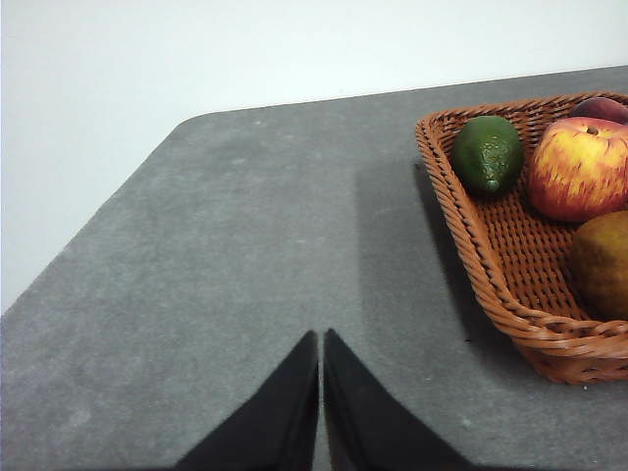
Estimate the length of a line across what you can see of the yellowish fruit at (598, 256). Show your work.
Real size ≈ 5.6 cm
Edge pixels: (598, 216), (598, 313)
Size in the image = 313 − 216 = 97 px
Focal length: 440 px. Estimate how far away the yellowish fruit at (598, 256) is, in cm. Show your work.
Distance = focal length × real size / size in the image = 440 × 5.6 / 97 = 25.4 cm
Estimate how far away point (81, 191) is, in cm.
79.3
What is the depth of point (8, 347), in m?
0.311
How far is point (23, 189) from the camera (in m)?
0.788
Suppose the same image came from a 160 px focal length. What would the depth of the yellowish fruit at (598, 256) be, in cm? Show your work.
Distance = focal length × real size / size in the image = 160 × 5.6 / 97 = 9.2 cm
